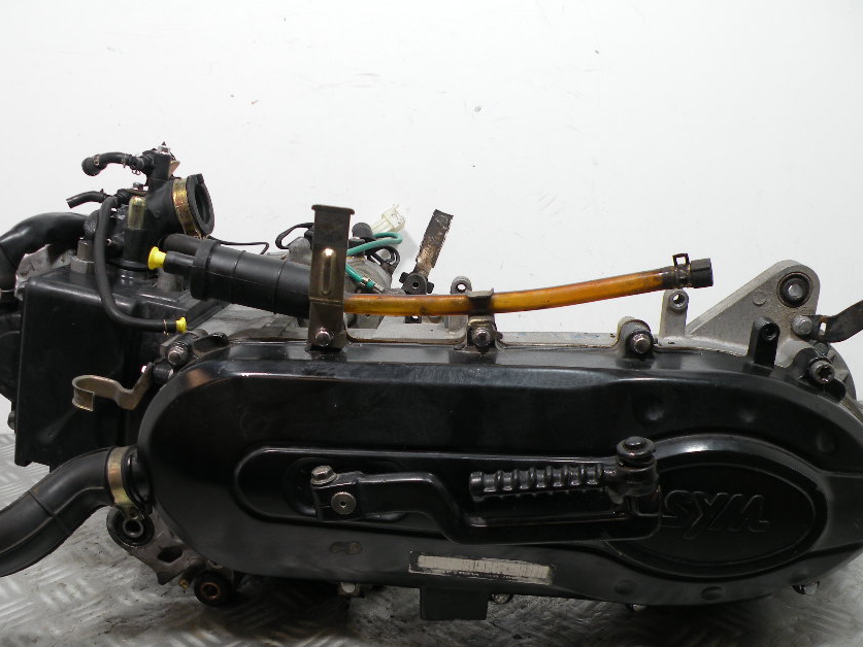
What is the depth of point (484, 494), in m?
0.451
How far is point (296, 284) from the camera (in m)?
0.484
